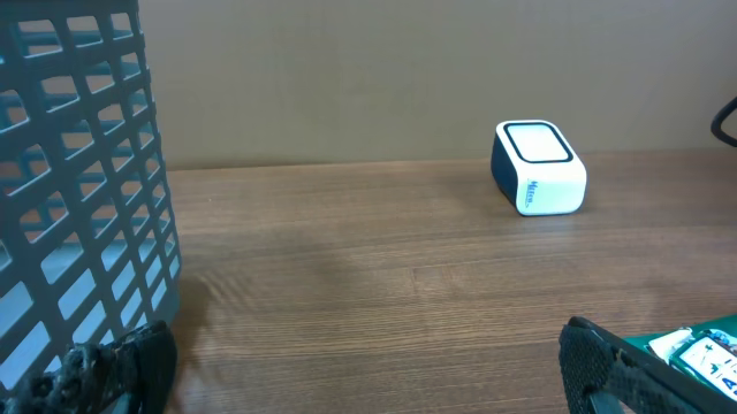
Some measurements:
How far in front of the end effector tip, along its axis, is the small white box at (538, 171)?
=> 13.8 in.
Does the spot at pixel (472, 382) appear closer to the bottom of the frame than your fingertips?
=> Yes.
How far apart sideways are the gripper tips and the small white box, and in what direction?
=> Right: 7.9 in.
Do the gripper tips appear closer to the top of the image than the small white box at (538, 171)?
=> No.
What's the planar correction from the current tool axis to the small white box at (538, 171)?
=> Right: 7.9 in, then down: 3.4 in.
